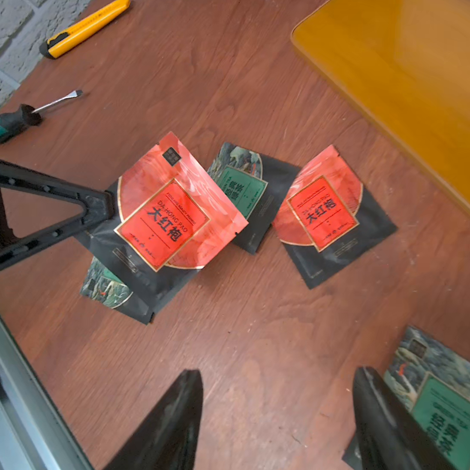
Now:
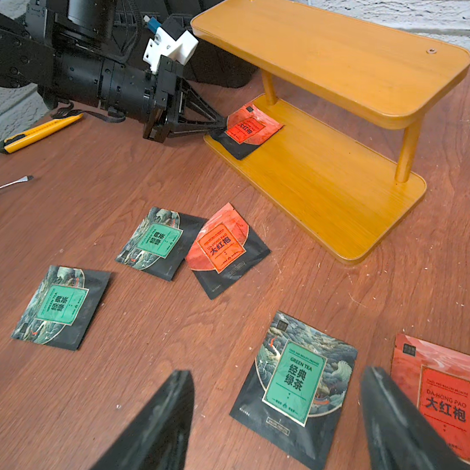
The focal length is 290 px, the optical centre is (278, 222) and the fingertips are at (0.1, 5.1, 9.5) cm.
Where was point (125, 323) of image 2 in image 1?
[201, 300]
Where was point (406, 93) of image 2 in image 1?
out of view
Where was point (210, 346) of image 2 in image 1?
[311, 353]
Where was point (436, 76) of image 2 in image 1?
out of view
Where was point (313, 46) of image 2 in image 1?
out of view
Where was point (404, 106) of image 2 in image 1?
out of view
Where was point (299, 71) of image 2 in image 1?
out of view
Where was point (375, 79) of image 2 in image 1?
out of view
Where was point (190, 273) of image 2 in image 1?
[279, 246]
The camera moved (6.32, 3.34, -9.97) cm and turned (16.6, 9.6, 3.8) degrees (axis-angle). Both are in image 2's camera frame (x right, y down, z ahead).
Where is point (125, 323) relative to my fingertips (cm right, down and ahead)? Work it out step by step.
In image 1: (201, 300)
Lens distortion: small
With the camera's turn undone = (201, 300) rotated by (-16.6, -9.6, -3.8) degrees = (140, 418)
Parallax in y = 418 - 323 = 95 px
Pixels from centre = 418 - 222 = 196 px
Depth = (focal length * move down - pixels from centre * move ahead) / parallax = (290 * 3.34 - 196 * (-9.97)) / 95 = (968.6 - (-1954.12)) / 95 = 2922.72 / 95 = 30.8 cm
Right of the camera: about -16.3 cm
Down from the camera: about 10.1 cm
Offset = (right, down, depth) - fingertips = (-16.3, 10.1, 30.8) - (0.1, 5.1, 9.5) = (-16.4, 5.0, 21.3) cm
Between the fingers? no
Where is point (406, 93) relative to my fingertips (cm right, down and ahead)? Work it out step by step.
In image 1: out of view, so can't triangulate
Estimated depth: about 21.0 cm
Right of the camera: about 9.3 cm
Down from the camera: about -8.7 cm
Offset = (right, down, depth) - fingertips = (9.3, -8.7, 21.0) - (0.1, 5.1, 9.5) = (9.2, -13.8, 11.5) cm
Between the fingers? no
